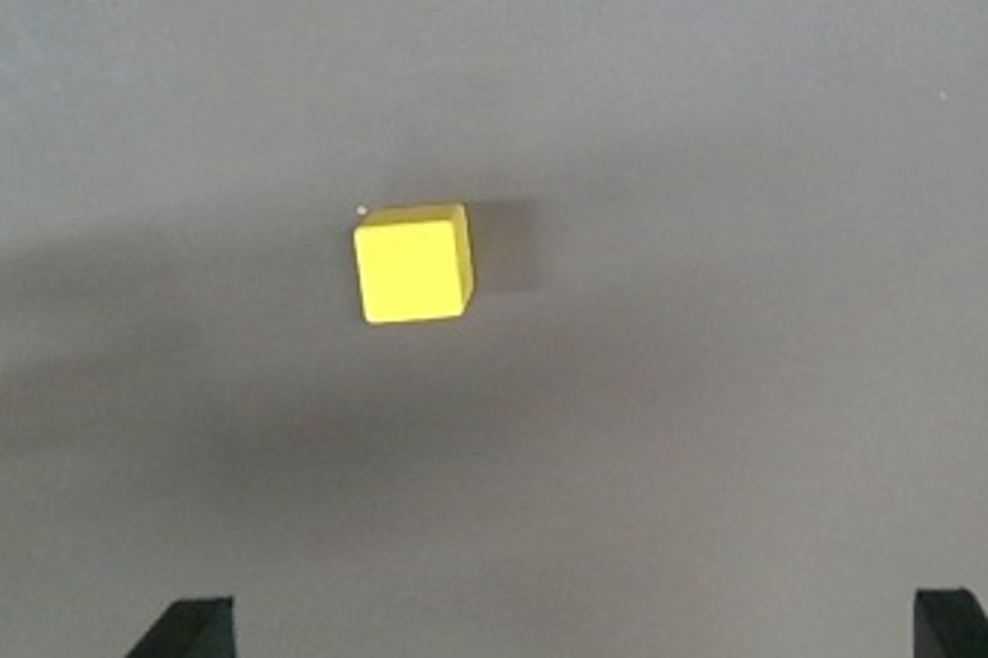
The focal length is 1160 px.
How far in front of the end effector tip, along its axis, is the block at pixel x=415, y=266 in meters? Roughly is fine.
0.40 metres.
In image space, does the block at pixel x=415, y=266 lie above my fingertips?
Yes.
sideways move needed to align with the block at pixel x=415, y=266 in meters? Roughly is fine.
Left 0.10 metres.
